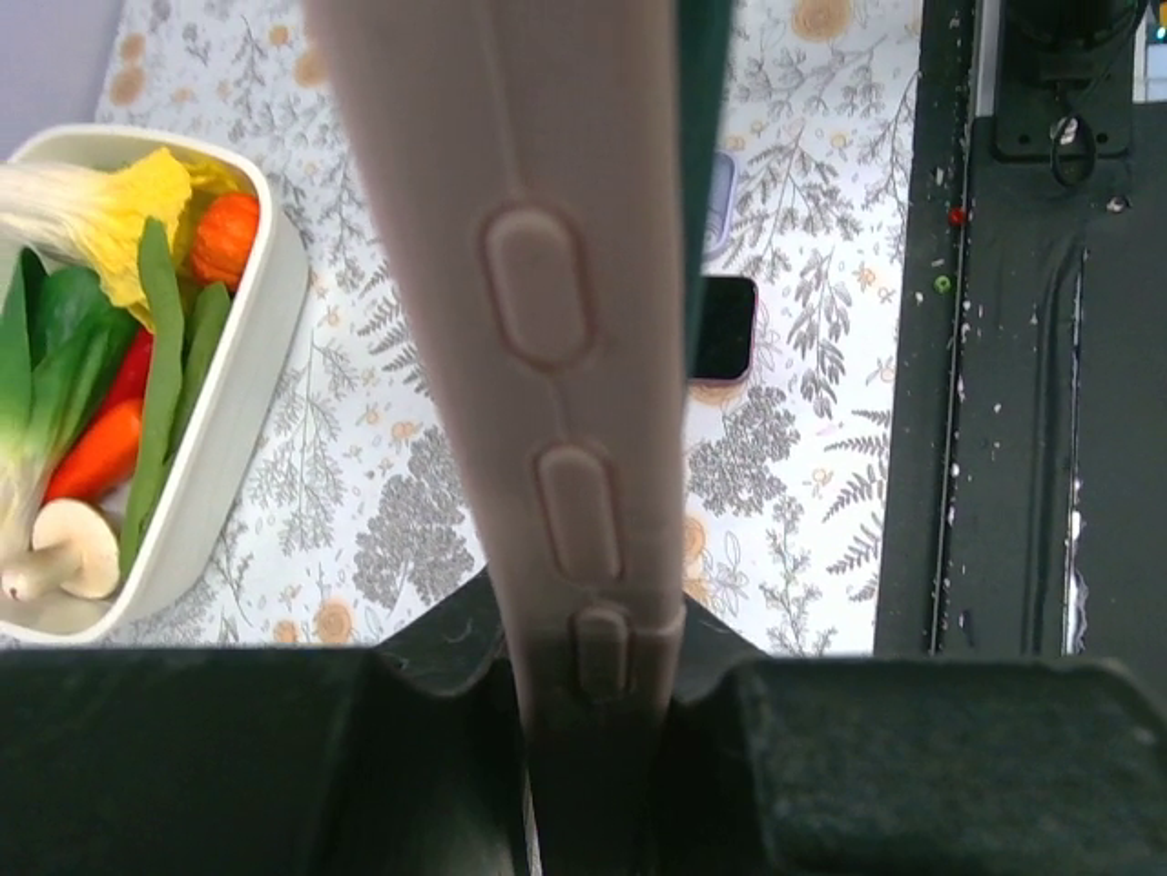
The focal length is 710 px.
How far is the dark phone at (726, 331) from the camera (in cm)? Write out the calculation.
Physical span ≈ 6.9 cm
Edges: (719, 381), (735, 276)
Span in the image = sqrt((735 - 719)^2 + (381 - 276)^2) = 106 px
Depth = focal length * physical span / span in the image = 710 * 6.9 / 106 = 46.2 cm
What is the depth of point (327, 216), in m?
0.558
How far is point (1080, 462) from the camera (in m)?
0.387
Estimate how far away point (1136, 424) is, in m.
0.383
